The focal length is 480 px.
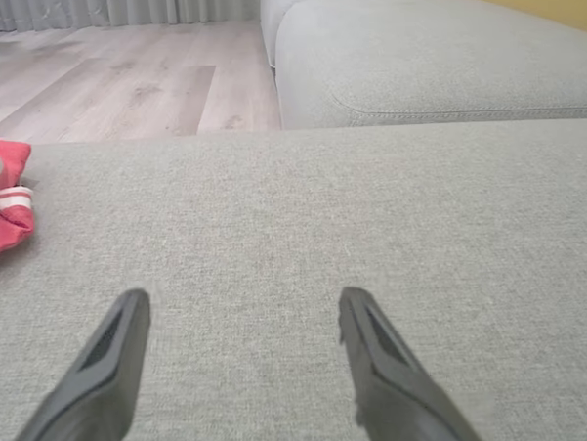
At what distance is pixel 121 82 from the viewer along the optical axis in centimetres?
206.3

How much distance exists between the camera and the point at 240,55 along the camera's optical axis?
8.106 feet

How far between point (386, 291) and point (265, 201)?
0.337 feet

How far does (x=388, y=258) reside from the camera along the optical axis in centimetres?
23.9

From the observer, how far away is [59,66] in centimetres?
234.4

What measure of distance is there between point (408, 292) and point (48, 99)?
200.3 cm

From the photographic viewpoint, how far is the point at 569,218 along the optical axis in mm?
271

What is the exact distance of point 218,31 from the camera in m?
3.096

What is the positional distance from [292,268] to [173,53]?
261.0 centimetres

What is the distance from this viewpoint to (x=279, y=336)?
0.642 feet

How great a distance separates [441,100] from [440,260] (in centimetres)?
43.3

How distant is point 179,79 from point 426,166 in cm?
192.7

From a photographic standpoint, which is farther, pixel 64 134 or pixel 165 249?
pixel 64 134

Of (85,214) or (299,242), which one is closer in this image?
(299,242)

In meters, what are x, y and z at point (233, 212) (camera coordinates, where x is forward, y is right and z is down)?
(0.281, -0.035, -0.004)

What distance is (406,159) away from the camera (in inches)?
13.61

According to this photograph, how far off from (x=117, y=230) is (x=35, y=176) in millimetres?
127

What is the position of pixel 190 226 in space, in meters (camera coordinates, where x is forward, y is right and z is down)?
(0.267, -0.058, 0.003)

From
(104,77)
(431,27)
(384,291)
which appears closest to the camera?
(384,291)

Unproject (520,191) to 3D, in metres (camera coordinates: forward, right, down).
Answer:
(0.299, 0.134, -0.016)

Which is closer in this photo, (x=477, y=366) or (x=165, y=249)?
(x=477, y=366)

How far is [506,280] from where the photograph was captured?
0.227 m

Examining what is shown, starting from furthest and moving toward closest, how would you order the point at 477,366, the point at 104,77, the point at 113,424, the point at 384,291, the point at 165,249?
the point at 104,77
the point at 165,249
the point at 384,291
the point at 477,366
the point at 113,424
